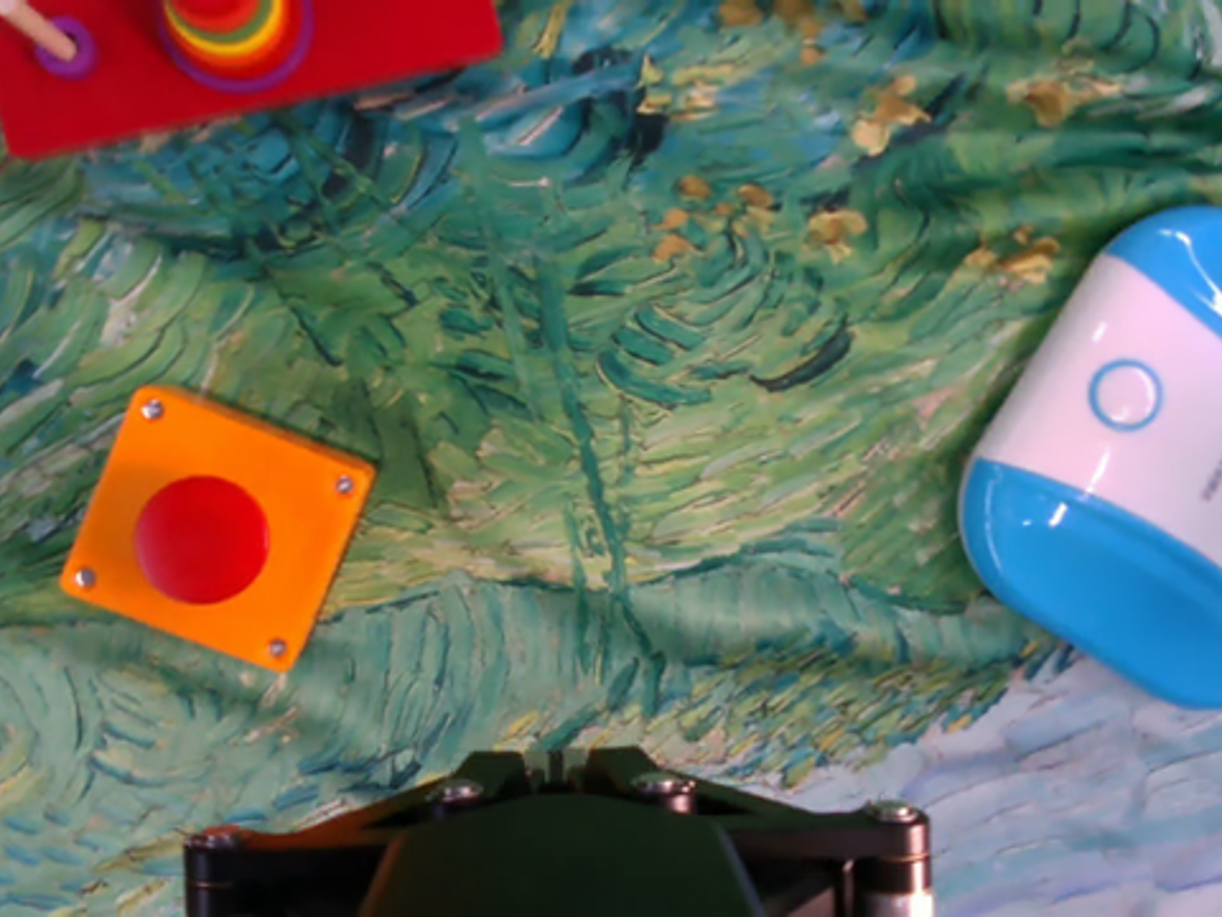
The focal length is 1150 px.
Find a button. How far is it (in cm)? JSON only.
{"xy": [1126, 396], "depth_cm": 42.5}
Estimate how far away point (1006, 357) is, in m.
0.45
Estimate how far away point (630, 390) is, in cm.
43.9
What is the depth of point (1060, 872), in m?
0.47
